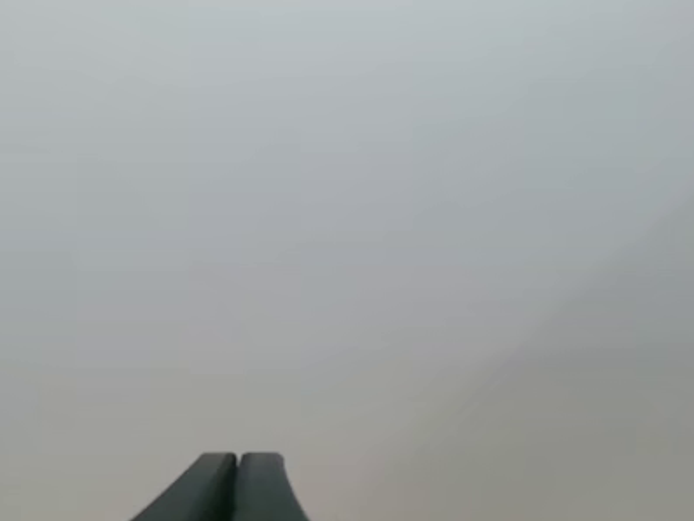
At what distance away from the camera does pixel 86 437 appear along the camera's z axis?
49.7 centimetres

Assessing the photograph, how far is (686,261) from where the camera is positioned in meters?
0.512

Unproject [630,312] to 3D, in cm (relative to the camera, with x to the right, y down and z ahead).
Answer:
(21.1, 3.9, 51.5)

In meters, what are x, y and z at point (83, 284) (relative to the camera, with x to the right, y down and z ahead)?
(-0.189, 0.017, 0.476)

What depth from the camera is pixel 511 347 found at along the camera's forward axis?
0.512 metres

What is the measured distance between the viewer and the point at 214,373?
0.496 meters

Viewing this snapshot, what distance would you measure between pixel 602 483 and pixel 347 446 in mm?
206

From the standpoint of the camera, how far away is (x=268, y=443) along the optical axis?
0.508 meters

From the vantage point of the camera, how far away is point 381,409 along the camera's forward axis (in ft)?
1.680

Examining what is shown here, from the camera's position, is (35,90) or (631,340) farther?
(631,340)

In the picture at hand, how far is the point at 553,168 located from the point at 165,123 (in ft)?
0.892

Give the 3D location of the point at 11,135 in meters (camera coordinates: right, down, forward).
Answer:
(-0.227, -0.085, 0.452)

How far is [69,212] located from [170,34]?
5.49 inches

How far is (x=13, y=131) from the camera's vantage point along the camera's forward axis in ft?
1.483

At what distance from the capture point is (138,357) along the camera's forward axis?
0.489m

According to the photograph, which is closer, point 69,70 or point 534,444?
point 69,70

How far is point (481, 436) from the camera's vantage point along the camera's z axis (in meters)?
0.522

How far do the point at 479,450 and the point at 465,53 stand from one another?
0.292 meters

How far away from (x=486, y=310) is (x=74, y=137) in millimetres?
316

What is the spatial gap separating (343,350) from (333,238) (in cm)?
8.4
